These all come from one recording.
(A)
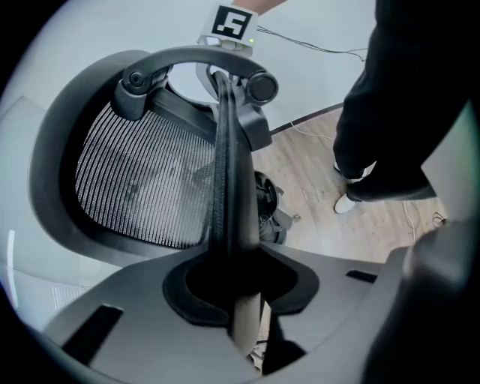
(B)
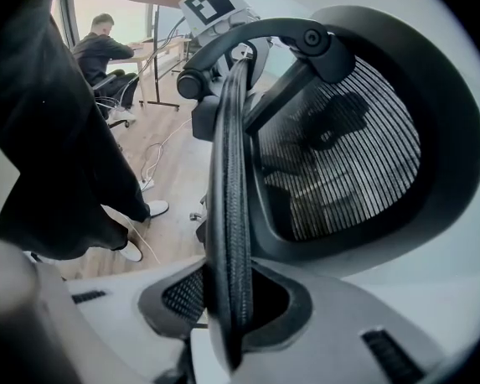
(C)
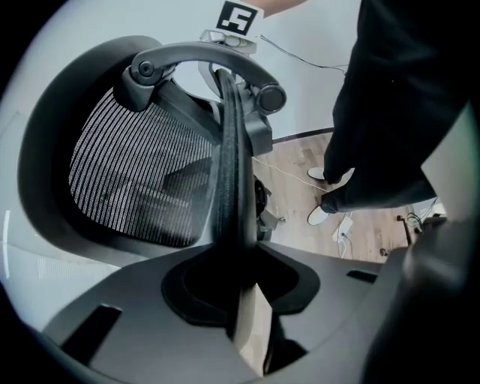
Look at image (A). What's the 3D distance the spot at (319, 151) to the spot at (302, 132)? The straight-line distance between the spot at (319, 151) and the spot at (302, 132) is 33.7 cm.
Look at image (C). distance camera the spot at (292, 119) The spot at (292, 119) has a depth from the camera of 96.8 cm.
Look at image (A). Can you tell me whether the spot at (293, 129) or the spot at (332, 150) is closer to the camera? Of the spot at (293, 129) and the spot at (332, 150), the shallower in depth is the spot at (332, 150).
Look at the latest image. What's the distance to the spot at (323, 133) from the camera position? The spot at (323, 133) sits 105.7 cm from the camera.
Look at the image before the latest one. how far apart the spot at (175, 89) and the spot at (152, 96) In the real scene, the spot at (175, 89) and the spot at (152, 96) are separated by 44.7 cm, point to point.
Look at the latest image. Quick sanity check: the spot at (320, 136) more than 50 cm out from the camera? Yes.
